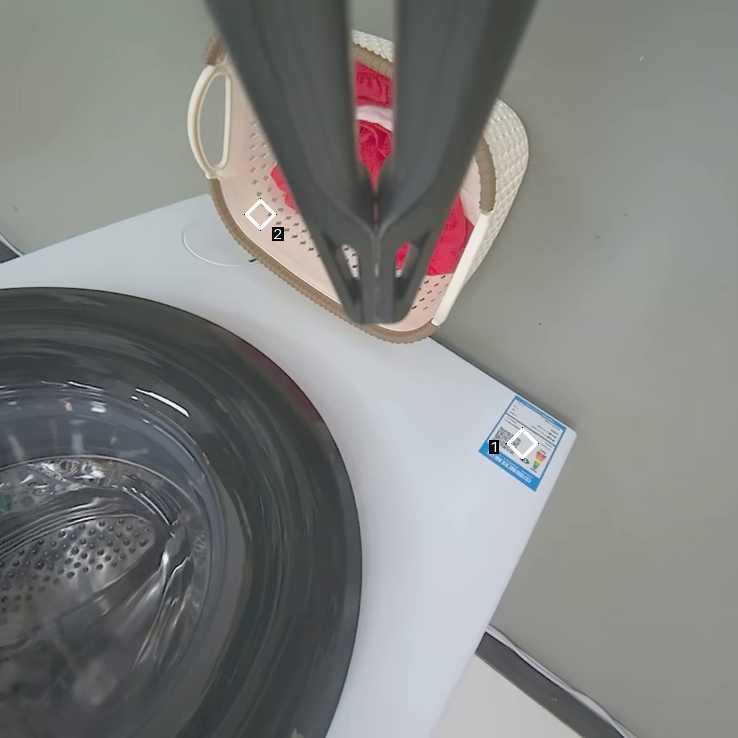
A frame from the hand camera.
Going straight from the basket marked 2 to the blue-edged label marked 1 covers 40.0cm.
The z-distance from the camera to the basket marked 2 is 57.8cm.
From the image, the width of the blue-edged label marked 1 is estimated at 7.2cm.
